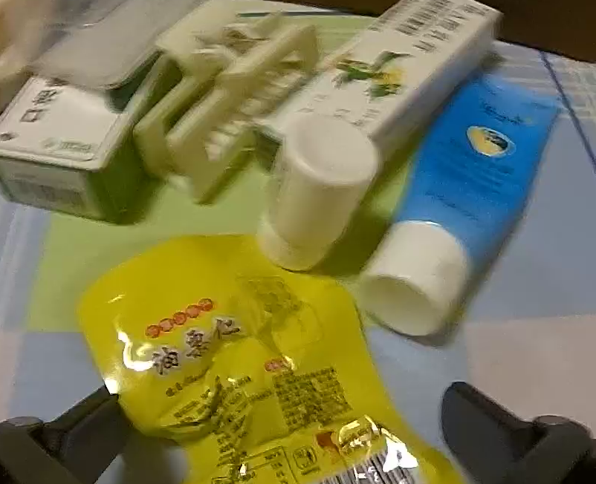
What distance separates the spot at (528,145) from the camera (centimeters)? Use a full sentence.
The z-distance from the camera to the spot at (528,145) is 20.6 centimeters.
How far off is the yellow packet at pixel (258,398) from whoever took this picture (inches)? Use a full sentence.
From the lens, the yellow packet at pixel (258,398) is about 5.4 inches away.
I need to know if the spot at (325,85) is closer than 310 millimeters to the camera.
Yes
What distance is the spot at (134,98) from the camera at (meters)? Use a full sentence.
The estimated depth of the spot at (134,98) from the camera is 0.185 meters.
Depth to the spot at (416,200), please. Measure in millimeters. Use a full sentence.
Relative to the camera, the spot at (416,200) sits at a depth of 174 millimeters.
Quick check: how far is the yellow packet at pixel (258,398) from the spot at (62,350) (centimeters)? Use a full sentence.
The vector from the yellow packet at pixel (258,398) to the spot at (62,350) has a length of 7.4 centimeters.
